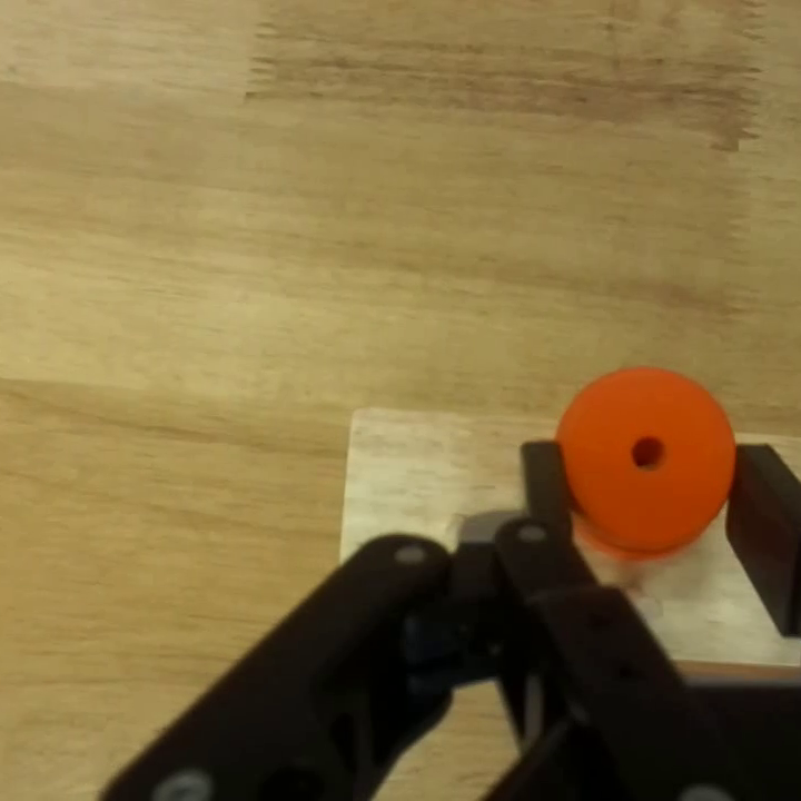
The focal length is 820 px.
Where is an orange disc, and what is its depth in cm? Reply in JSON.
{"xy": [645, 429], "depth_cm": 16.2}
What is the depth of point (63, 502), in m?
0.195
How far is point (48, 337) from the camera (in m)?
0.201
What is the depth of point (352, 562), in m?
0.118
